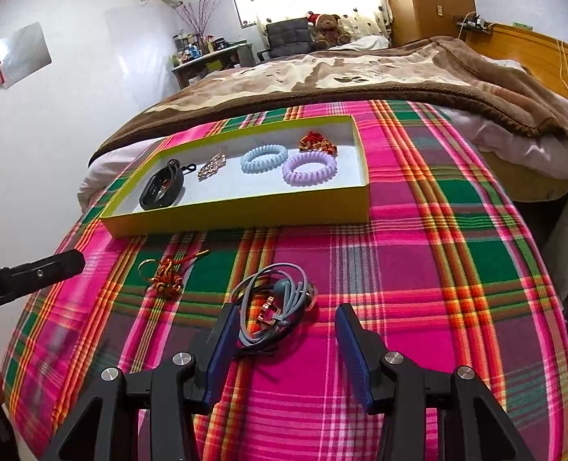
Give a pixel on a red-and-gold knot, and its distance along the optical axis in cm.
<167, 277>, 16.6 centimeters
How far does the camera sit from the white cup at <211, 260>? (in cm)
This photo doesn't show any white cup.
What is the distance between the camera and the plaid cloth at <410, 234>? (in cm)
approximately 16.4 centimeters
